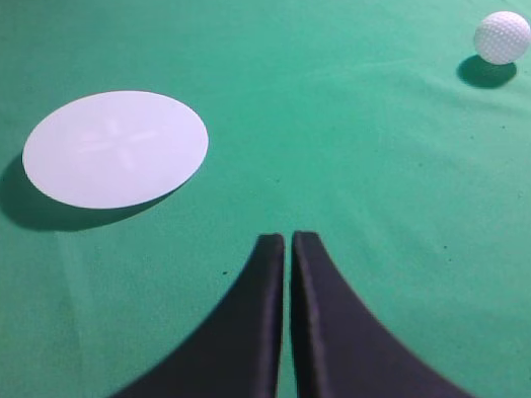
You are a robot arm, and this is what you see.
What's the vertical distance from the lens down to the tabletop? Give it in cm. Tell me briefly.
It's 22 centimeters up.
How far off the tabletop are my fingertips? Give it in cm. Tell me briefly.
I'd estimate 12 centimeters.
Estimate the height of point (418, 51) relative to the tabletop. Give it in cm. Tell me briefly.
It's 0 centimeters up.
